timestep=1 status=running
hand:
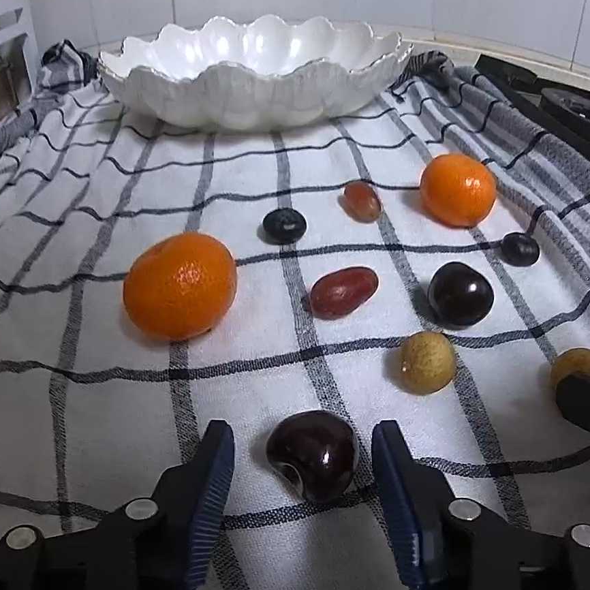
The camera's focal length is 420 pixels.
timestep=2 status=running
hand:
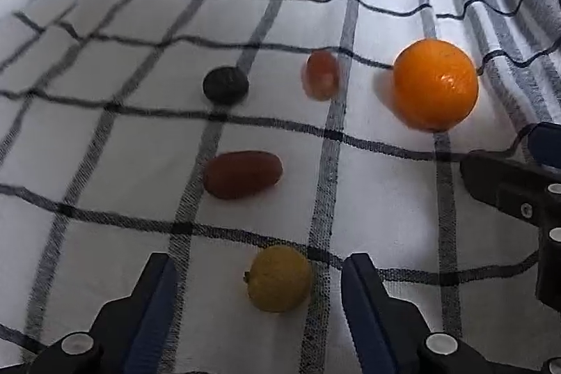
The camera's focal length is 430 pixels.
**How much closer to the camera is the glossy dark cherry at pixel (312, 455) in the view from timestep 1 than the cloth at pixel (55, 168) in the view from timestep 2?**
6.7 cm.

